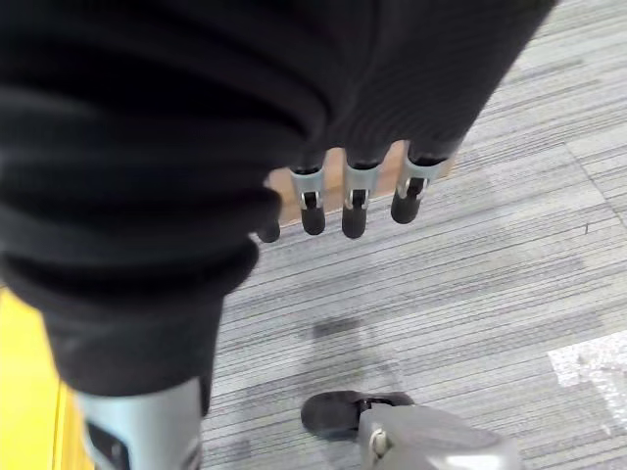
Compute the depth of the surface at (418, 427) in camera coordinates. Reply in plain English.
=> The distance between the camera and the surface at (418, 427) comes out to 0.239 meters.
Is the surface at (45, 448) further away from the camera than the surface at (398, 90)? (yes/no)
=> Yes.
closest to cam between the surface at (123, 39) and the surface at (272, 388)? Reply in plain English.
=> Between the surface at (123, 39) and the surface at (272, 388), the one that comes first in depth is the surface at (123, 39).
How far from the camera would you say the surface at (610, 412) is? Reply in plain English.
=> The surface at (610, 412) is at a depth of 0.418 meters.
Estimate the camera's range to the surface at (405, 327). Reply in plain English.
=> Relative to the camera, the surface at (405, 327) sits at a depth of 0.512 meters.
